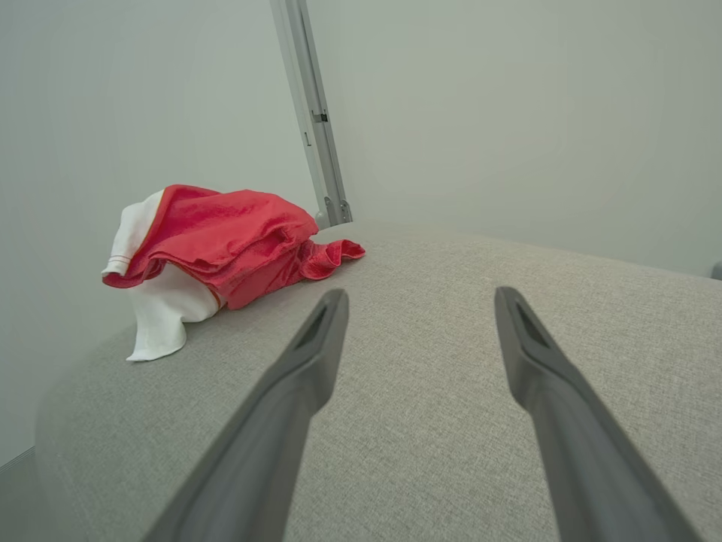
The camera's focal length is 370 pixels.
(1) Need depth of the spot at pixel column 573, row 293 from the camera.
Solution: Maybe 0.335 m.
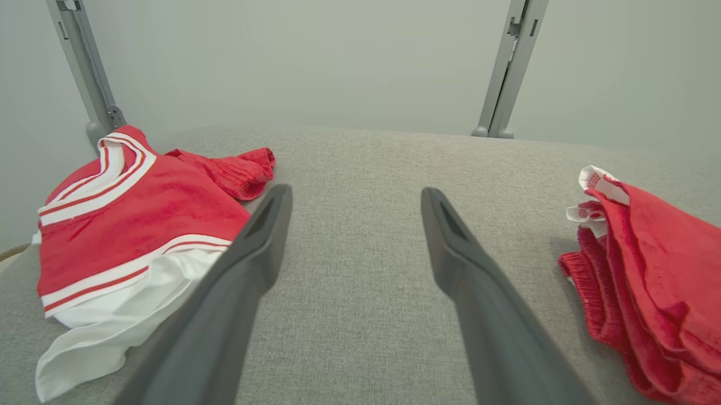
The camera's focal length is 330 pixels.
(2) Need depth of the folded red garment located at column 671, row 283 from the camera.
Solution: Maybe 0.199 m.
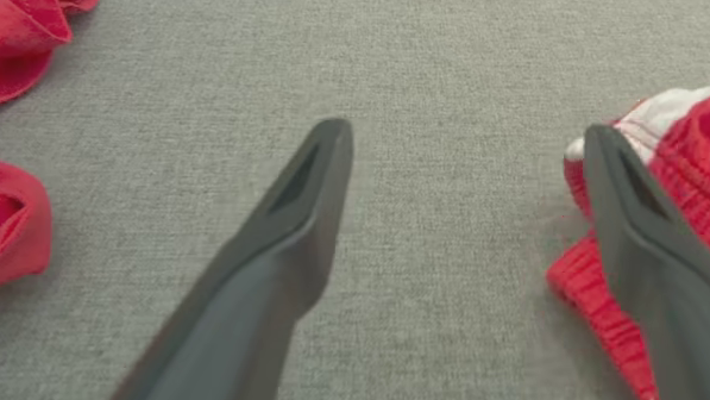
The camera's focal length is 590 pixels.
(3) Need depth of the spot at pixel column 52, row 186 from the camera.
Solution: Maybe 0.200 m.
